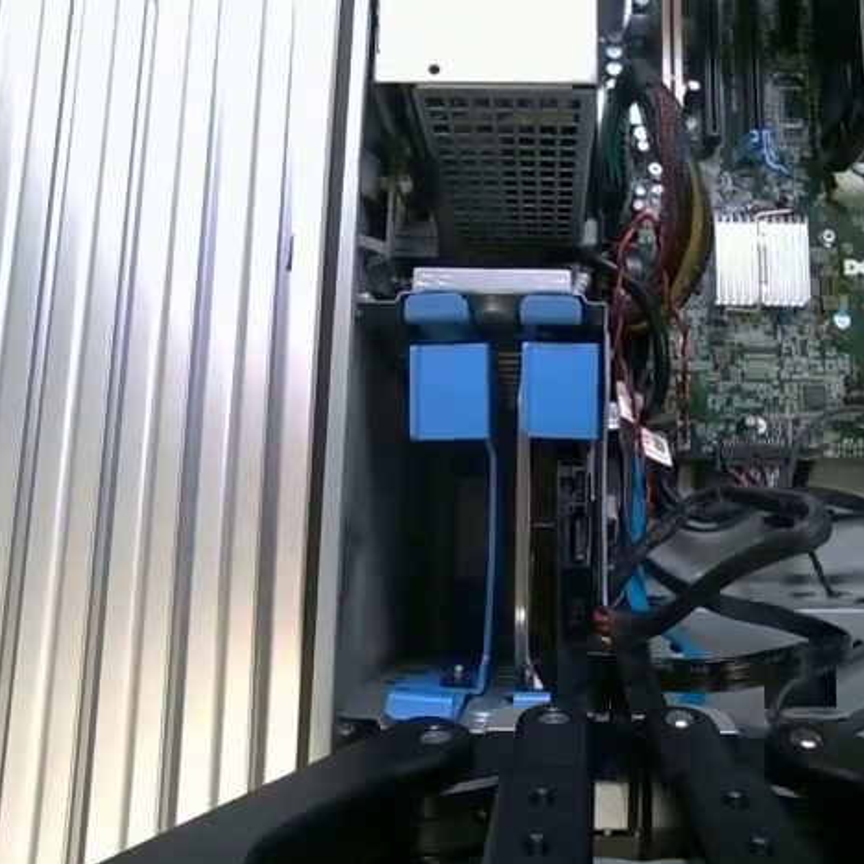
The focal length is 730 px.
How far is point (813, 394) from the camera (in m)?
0.335
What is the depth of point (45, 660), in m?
0.332
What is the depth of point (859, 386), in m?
0.338
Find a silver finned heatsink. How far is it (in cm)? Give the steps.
Position in the image: (761, 250)
Endpoints: (763, 216), (763, 307)
Size in the image = 307 - 216 = 91 px
Real size ≈ 4.4 cm
Depth = focal length * real size / size in the image = 730 * 4.4 / 91 = 35.3 cm
